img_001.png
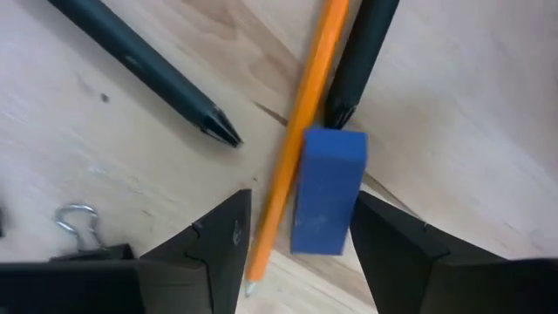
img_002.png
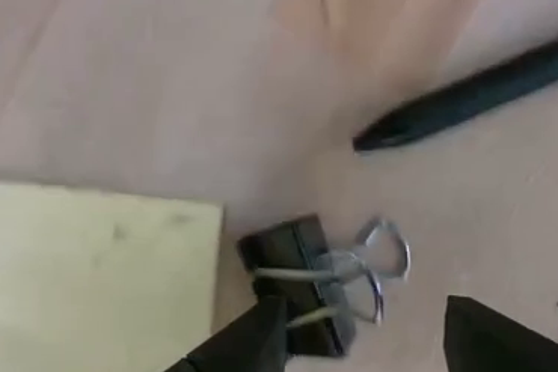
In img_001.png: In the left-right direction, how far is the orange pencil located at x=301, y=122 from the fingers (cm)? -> 0.3 centimeters left
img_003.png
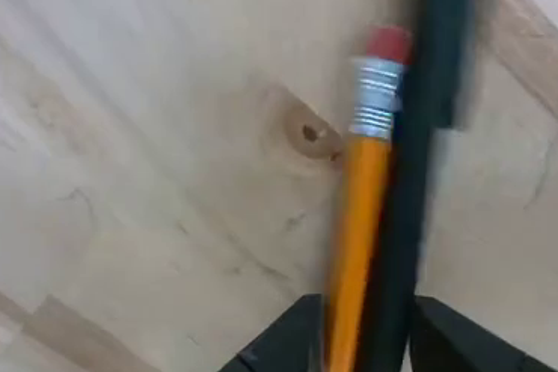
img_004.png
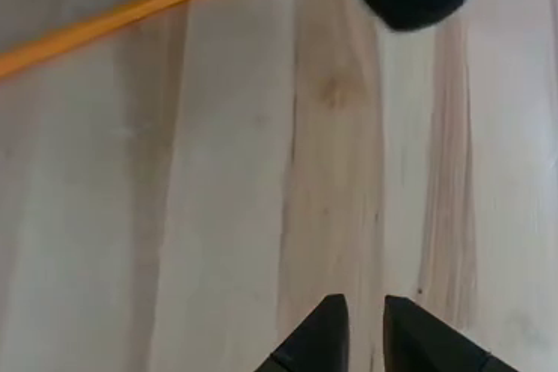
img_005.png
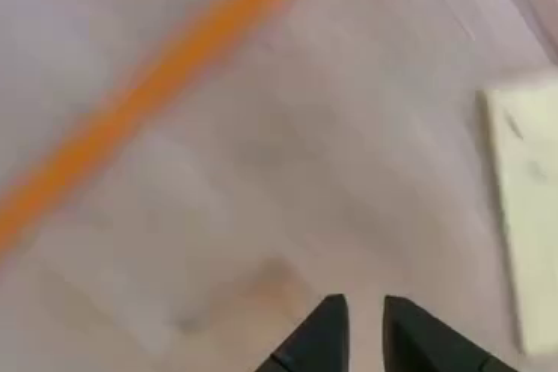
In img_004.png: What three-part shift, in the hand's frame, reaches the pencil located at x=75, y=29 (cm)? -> 10.7 centimeters left, 6.6 centimeters up and 10.5 centimeters forward
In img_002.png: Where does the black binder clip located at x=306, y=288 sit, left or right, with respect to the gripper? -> left
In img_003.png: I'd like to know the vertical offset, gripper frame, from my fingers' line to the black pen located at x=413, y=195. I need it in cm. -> 3.0 centimeters up
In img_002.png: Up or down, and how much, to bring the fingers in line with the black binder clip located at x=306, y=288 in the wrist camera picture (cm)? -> 0.2 centimeters up
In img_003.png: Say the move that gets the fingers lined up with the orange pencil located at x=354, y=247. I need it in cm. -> 0.6 centimeters left and 2.1 centimeters up
